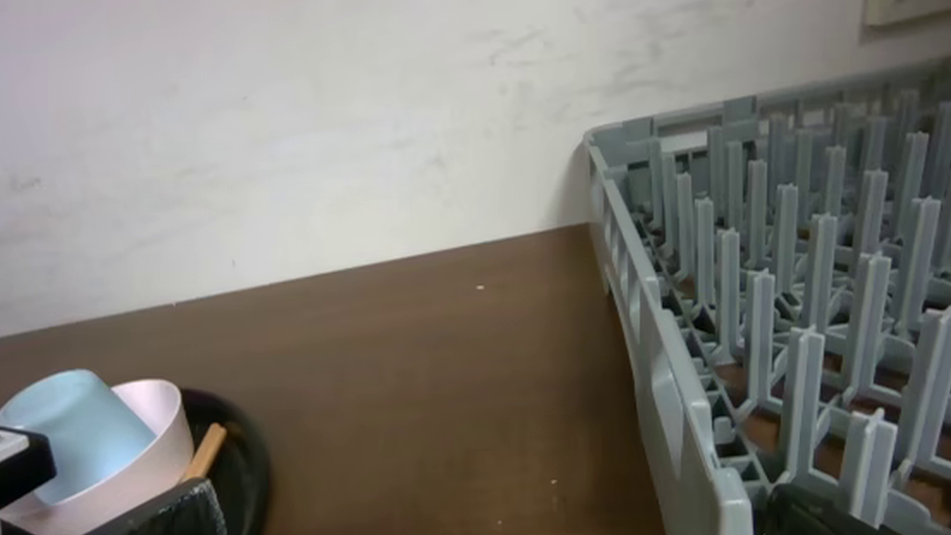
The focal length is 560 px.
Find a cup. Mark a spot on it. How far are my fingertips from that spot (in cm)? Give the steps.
Where the fingertips would meet: at (482, 509), depth ≈ 9.5 cm
Cup: at (66, 408), depth ≈ 32.5 cm
Ahead = object depth − fingertip depth = 32.5 − 9.5 = 23.0 cm
Right of the fingertips ≈ -24.5 cm
Down from the fingertips ≈ 2.7 cm
Total distance = √(ahead² + right² + down²) = √(23.0² + (-24.5)² + 2.7²) = 33.7 cm
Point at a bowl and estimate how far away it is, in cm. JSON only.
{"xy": [62, 520], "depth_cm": 31.7}
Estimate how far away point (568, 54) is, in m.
0.53
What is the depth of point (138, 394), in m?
0.39
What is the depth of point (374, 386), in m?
0.43
